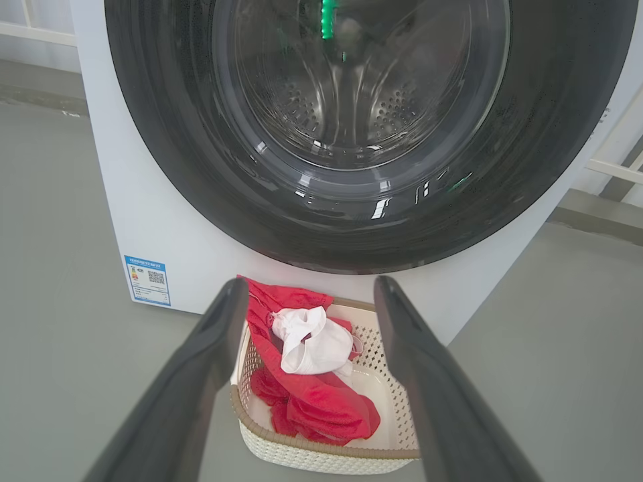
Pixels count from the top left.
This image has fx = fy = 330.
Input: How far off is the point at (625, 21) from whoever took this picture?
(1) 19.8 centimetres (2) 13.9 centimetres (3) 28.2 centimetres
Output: (3) 28.2 centimetres
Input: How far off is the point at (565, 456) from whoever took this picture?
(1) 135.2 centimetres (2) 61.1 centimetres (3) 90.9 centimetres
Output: (2) 61.1 centimetres
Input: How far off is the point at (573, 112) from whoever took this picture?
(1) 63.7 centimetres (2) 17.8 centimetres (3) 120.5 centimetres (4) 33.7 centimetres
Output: (4) 33.7 centimetres
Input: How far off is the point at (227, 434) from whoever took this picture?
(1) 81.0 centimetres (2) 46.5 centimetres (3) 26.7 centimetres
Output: (2) 46.5 centimetres
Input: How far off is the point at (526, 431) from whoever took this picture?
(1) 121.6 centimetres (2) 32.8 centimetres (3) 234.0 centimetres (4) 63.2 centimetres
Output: (4) 63.2 centimetres
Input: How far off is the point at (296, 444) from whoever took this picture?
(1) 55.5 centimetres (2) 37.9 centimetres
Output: (2) 37.9 centimetres
